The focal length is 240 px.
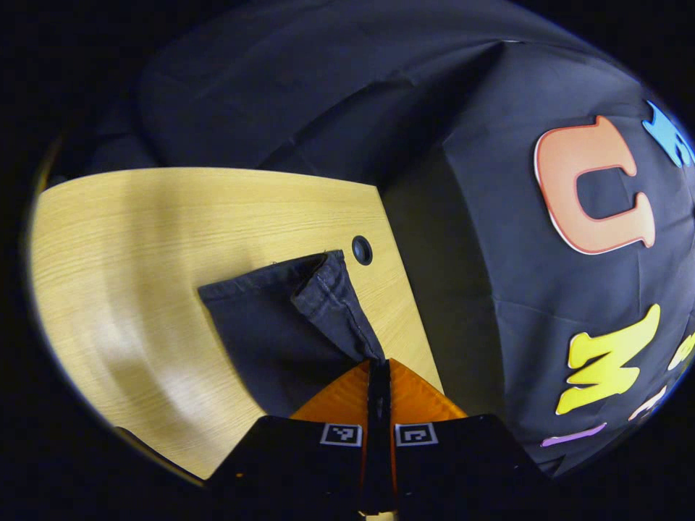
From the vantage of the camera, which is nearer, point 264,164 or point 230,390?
point 230,390

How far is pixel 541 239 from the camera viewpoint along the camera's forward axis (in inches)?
11.25

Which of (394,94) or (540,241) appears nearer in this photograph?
(540,241)

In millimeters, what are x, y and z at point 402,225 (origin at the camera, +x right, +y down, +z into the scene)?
(110, -82, 455)

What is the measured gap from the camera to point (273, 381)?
0.179 metres

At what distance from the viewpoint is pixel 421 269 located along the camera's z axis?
0.447m

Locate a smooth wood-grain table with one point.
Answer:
(140, 231)

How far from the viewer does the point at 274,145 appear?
19.63 inches

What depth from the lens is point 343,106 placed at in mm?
396

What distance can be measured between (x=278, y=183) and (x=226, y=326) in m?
0.202

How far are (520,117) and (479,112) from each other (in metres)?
0.078

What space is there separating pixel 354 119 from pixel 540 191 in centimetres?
40.5

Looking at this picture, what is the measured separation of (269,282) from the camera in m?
0.201

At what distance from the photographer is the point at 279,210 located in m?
0.267

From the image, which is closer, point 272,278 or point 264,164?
point 272,278

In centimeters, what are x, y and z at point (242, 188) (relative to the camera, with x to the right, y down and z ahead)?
(-12.0, -9.0, 23.1)

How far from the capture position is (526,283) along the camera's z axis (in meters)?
0.315

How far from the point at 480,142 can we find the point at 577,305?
0.388 m
